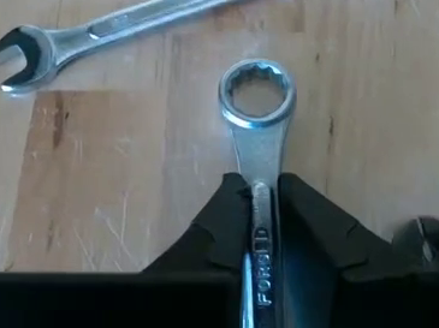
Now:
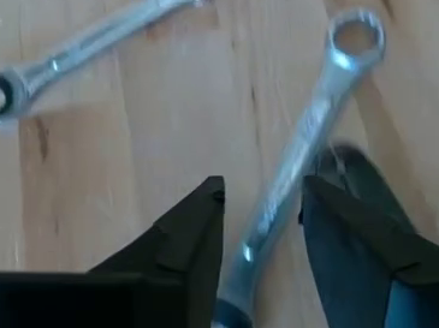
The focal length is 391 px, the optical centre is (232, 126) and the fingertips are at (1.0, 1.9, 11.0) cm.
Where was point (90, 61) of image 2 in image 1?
[137, 41]
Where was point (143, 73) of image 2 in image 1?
[198, 69]
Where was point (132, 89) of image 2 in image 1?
[180, 86]
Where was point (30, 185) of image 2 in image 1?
[30, 177]
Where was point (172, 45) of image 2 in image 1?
[241, 41]
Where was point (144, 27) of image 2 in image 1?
[212, 12]
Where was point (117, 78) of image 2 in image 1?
[164, 68]
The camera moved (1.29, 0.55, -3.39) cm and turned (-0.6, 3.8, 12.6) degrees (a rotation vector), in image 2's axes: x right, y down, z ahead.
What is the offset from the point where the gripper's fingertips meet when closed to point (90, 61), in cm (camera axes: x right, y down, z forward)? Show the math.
Same point in image 1: (137, 41)
Lens distortion: small
Without the rotation = (137, 41) rotated by (0.6, -3.8, -12.6) degrees = (92, 61)
Shift in x = 92 − 90 = 2 px, too small to triangulate
Depth ≈ 16.0 cm
Right of the camera = (x − centre x) × depth / focal length = (90 − 232) × 16.0 / 391 = -5.8 cm
Down from the camera = (y − centre y) × depth / focal length = (61 − 126) × 16.0 / 391 = -2.7 cm
Offset = (right, down, depth) − fingertips = (-5.8, -2.7, 16.0) − (1.0, 1.9, 11.0) = (-6.8, -4.6, 5.0) cm
Between the fingers? no
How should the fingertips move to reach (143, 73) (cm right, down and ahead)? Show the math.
Same point in image 1: (198, 69)
Lens distortion: small
Without the rotation = (198, 69) rotated by (0.6, -3.8, -12.6) degrees = (160, 76)
Shift in x = 160 − 143 = 17 px
Pixels from centre = 160 − 232 = -72 px
Depth = (focal length × move right − pixels from centre × move ahead) / shift = (391 × 1.29 − (-72) × (-3.39)) / 17 = (504.39 − 244.08) / 17 = 260.31 / 17 = 15.3 cm
Right of the camera = (x − centre x) × depth / focal length = (143 − 232) × 15.3 / 391 = -3.5 cm
Down from the camera = (y − centre y) × depth / focal length = (73 − 126) × 15.3 / 391 = -2.1 cm
Offset = (right, down, depth) − fingertips = (-3.5, -2.1, 15.3) − (1.0, 1.9, 11.0) = (-4.5, -4.0, 4.3) cm
Between the fingers? no
